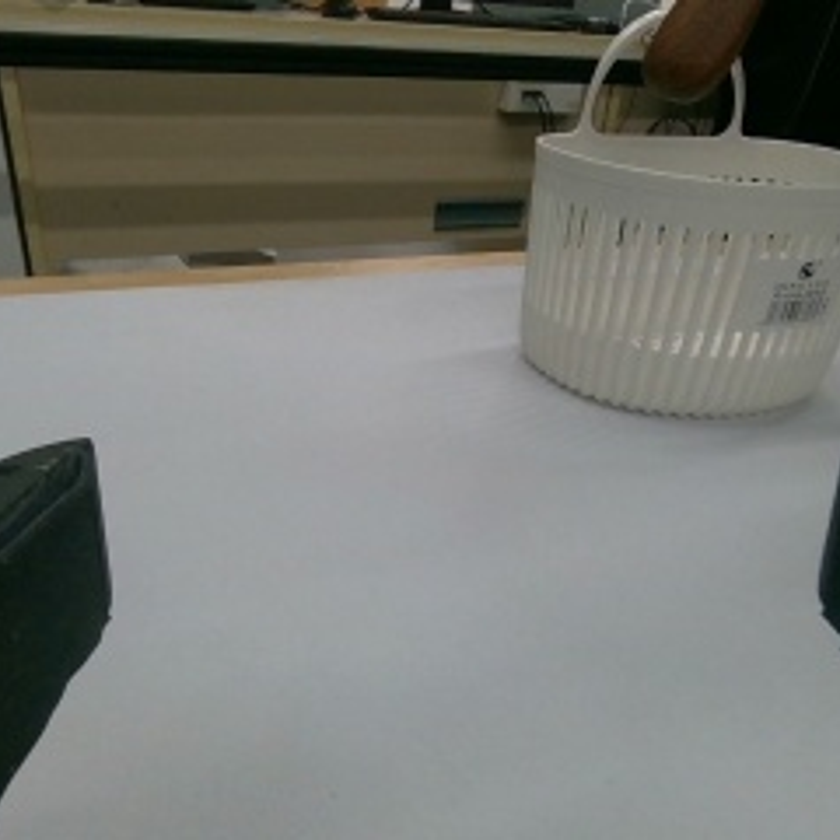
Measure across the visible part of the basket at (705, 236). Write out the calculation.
Actual size: about 15.4 cm
Edge pixels: (536, 150), (835, 345)
Apparent size = sqrt((835 - 536)^2 + (345 - 150)^2) = 357 px
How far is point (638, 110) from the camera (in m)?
1.555
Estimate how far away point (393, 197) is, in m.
1.565
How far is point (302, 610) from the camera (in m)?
0.213
